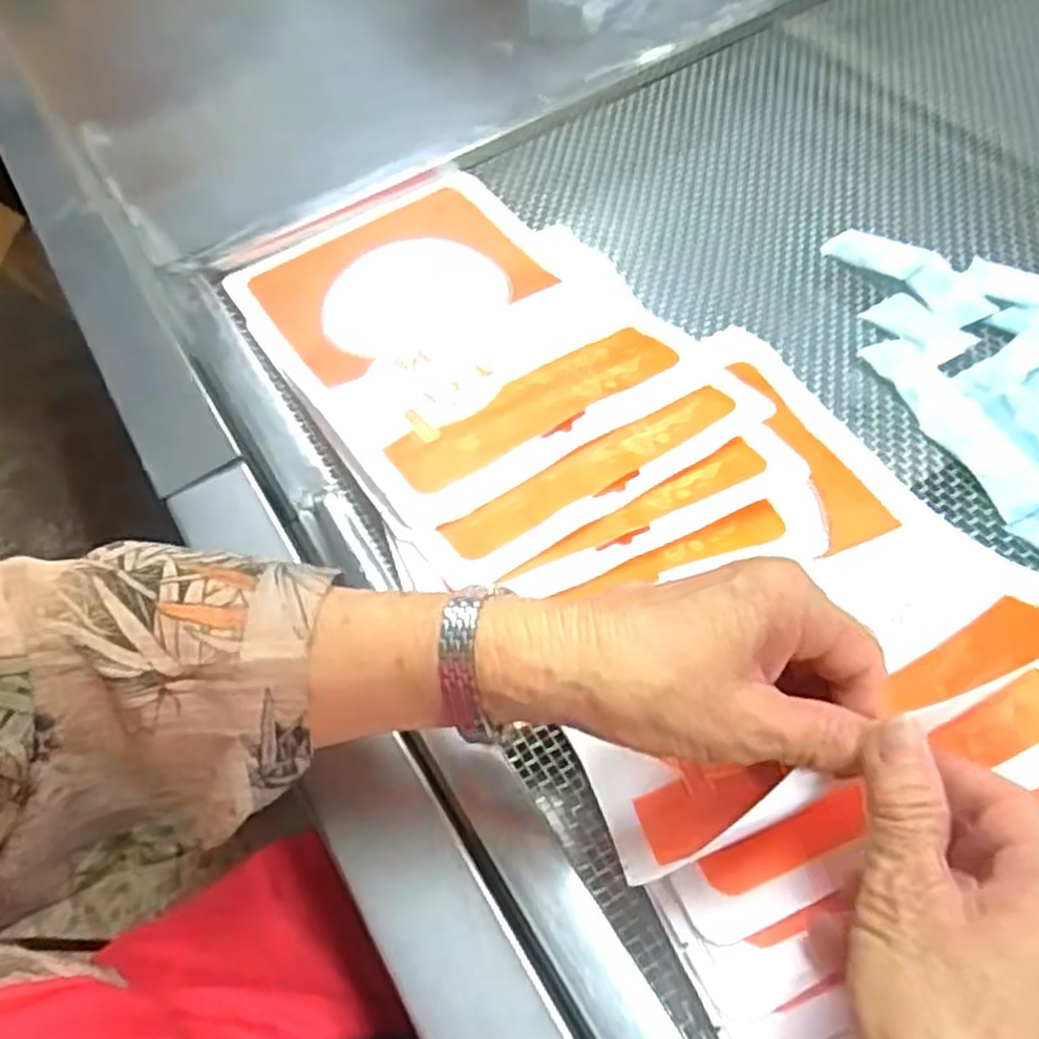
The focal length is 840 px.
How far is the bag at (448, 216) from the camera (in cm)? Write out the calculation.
Endpoints: (271, 362), (510, 212)
Real span ≈ 17.3 cm
Span in the image = sqrt((510 - 271)^2 + (362 - 212)^2) = 282 px
Depth = focal length * real span / span in the image = 840 * 17.3 / 282 = 51.5 cm
